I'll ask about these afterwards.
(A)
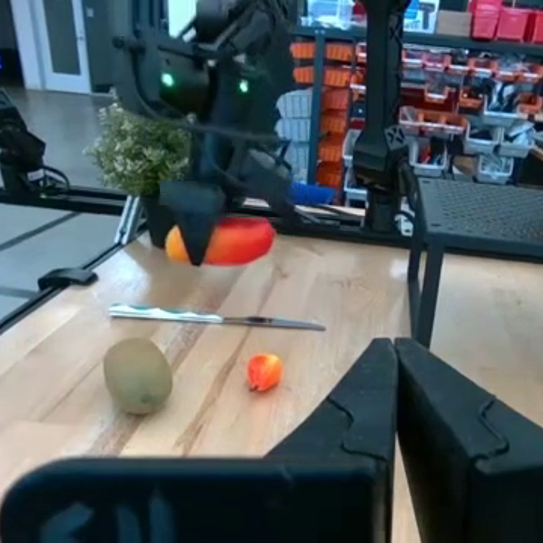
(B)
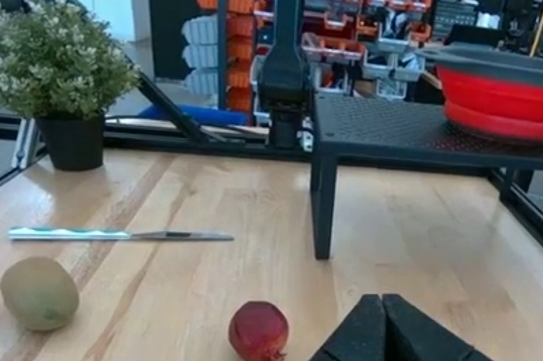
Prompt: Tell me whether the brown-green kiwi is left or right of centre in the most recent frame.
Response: left

